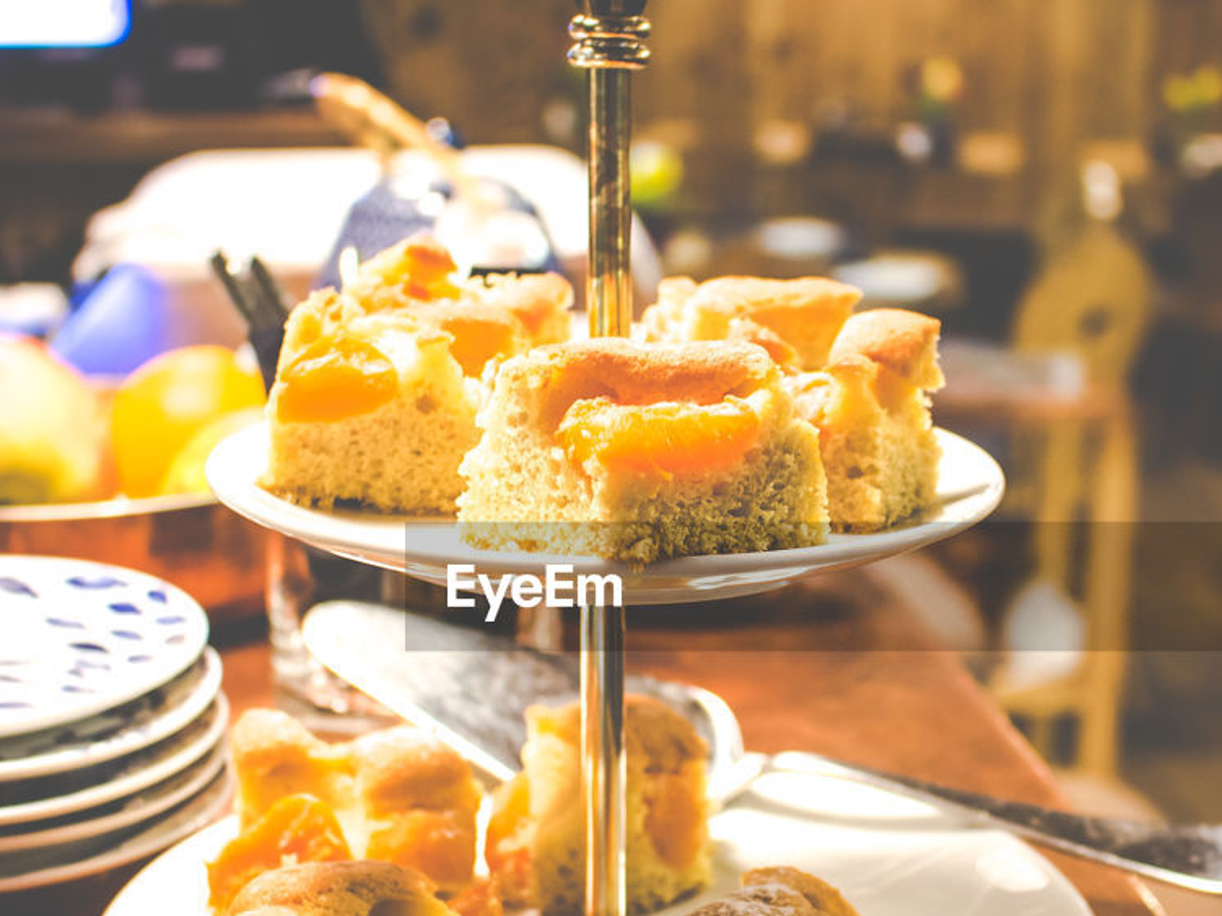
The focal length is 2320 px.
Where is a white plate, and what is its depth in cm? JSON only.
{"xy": [643, 580], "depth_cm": 51.0}
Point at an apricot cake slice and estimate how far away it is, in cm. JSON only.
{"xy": [641, 454], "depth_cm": 51.5}
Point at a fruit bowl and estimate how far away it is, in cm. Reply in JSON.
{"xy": [39, 531], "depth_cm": 78.7}
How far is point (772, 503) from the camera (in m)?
0.532
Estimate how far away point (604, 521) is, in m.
0.516
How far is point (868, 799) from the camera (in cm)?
70.2
